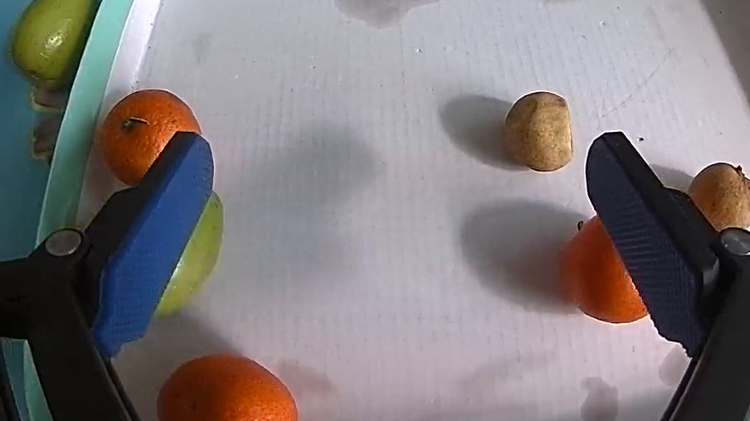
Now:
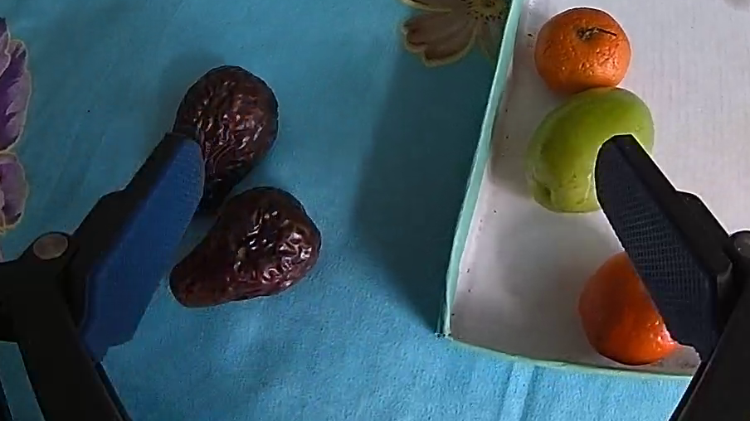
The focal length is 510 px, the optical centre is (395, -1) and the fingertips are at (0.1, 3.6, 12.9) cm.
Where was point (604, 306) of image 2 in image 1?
out of view
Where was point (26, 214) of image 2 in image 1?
out of view
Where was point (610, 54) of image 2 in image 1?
[150, 143]
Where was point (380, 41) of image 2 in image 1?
[15, 154]
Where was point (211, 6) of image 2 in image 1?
out of view
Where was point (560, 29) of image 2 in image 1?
[110, 123]
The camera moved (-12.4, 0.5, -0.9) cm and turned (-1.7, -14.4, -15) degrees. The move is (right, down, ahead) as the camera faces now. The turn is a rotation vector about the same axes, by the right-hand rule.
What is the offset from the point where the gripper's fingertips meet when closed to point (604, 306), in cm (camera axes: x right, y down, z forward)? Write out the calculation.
Match in image 1: out of view, so can't triangulate
Depth by eye ≈ 11.7 cm
Right of the camera ≈ 5.9 cm
Down from the camera ≈ 8.7 cm
From the fingertips = (right, down, depth) - fingertips = (5.9, 8.7, 11.7) - (0.1, 3.6, 12.9) = (5.8, 5.1, -1.2) cm
Between the fingers? no
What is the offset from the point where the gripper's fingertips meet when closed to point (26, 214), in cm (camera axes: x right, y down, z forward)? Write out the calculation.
Match in image 1: out of view, so can't triangulate
Depth by eye ≈ 16.1 cm
Right of the camera ≈ -15.8 cm
Down from the camera ≈ 9.2 cm
From the fingertips = (right, down, depth) - fingertips = (-15.8, 9.2, 16.1) - (0.1, 3.6, 12.9) = (-15.9, 5.6, 3.2) cm
Between the fingers? no
